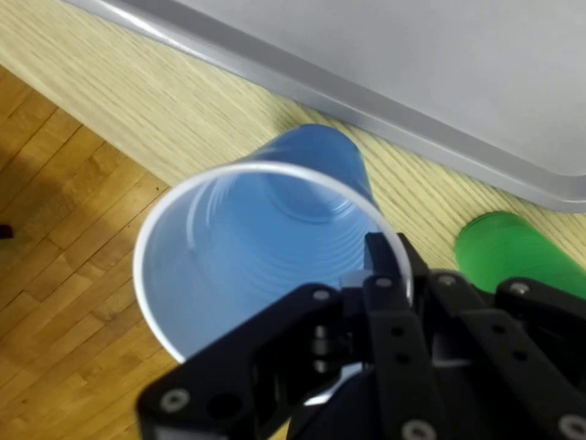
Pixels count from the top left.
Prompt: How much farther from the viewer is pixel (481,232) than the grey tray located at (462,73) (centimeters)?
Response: Looks like 4.0 cm.

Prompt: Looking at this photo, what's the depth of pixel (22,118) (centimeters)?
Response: Looks like 103.8 cm.

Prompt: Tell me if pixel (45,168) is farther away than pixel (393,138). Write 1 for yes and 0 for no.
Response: 1

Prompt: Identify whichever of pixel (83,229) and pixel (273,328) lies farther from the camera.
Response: Pixel (83,229) lies farther out.

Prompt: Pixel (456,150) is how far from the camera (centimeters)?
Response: 26.8 cm, roughly.

